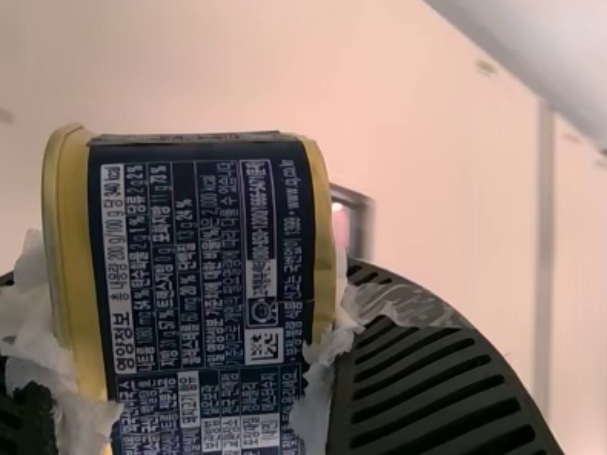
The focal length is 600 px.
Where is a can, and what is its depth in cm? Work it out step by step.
Location: (189, 243)
Endpoints: (74, 360), (326, 329)
Size in the image = √((326 - 74)² + (360 - 329)²) = 254 px
Actual size ≈ 4.4 cm
Distance = focal length × actual size / size in the image = 600 × 4.4 / 254 = 10.4 cm
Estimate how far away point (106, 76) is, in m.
0.327
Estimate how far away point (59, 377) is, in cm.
9.8
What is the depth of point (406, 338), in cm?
10.3
